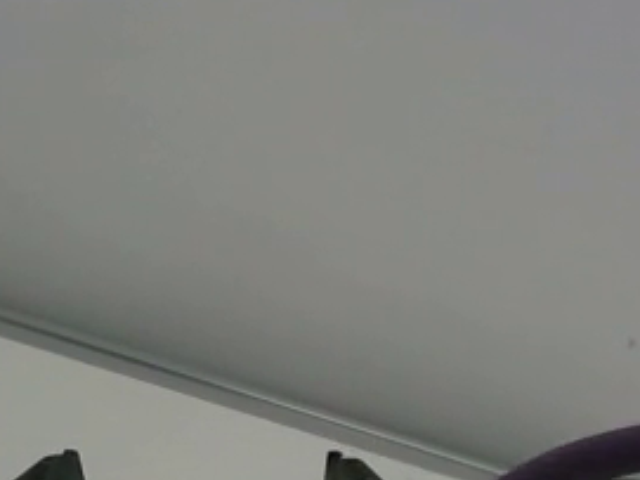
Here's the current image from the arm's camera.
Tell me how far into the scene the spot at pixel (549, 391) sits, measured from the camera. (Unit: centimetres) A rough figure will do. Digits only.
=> 83
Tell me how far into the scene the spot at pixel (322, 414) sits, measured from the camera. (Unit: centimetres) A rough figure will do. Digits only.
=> 79
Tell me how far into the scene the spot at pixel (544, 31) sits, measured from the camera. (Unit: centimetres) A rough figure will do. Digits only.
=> 68
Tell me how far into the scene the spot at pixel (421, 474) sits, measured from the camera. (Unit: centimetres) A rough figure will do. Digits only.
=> 76
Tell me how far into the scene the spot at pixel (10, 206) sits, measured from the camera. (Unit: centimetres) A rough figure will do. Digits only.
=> 74
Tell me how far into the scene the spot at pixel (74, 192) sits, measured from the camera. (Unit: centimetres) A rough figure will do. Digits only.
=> 73
